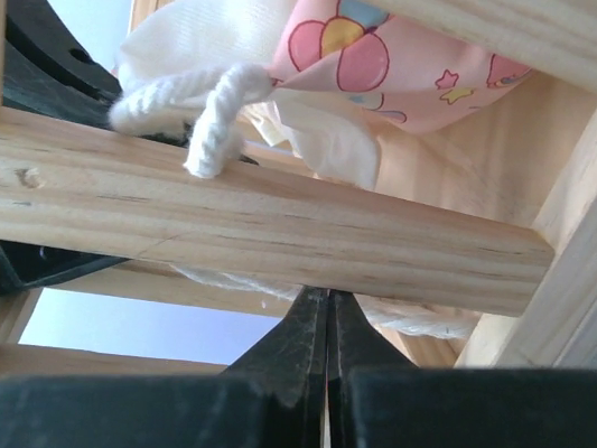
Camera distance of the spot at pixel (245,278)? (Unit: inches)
~5.4 inches.
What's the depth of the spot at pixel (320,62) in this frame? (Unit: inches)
~4.7 inches.
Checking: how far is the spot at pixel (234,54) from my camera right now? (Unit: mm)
~139 millimeters.
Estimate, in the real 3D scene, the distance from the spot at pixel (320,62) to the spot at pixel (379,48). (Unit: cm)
~1.6 centimeters.
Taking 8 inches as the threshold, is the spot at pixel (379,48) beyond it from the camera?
No.
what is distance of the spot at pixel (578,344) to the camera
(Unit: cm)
~15.0 centimeters.
